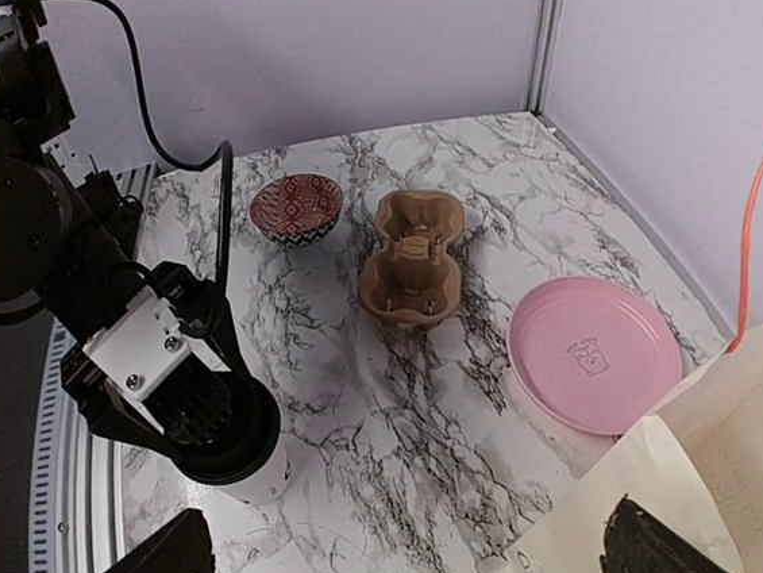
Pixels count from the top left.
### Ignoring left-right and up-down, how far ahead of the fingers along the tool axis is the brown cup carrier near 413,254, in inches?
16.7 in.

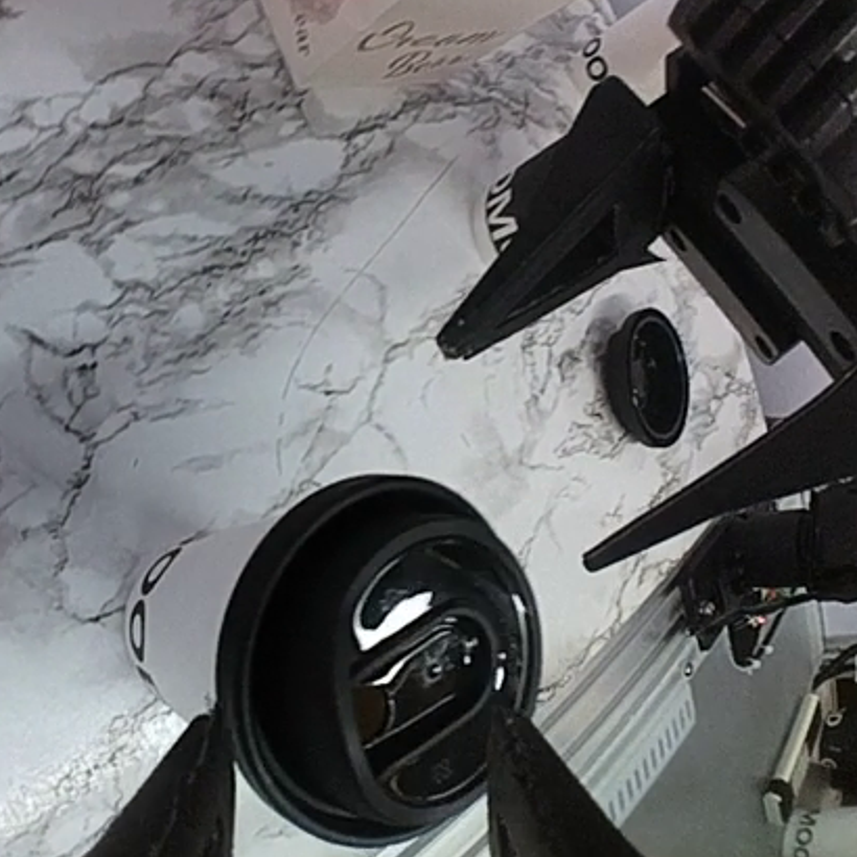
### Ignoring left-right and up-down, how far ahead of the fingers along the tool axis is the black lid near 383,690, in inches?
1.4 in.

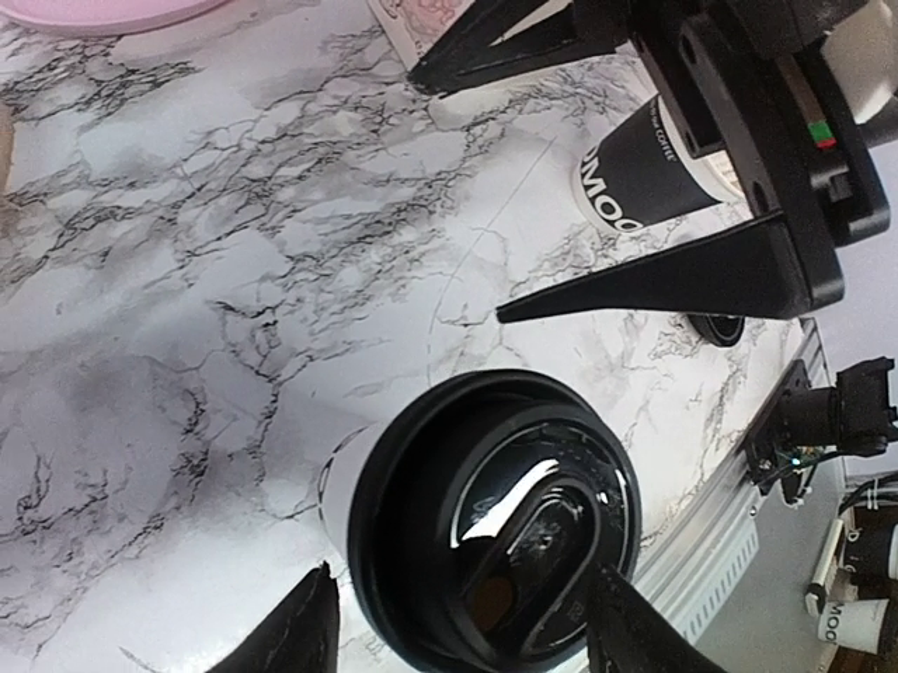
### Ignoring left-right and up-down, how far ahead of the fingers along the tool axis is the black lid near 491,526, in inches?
0.5 in.

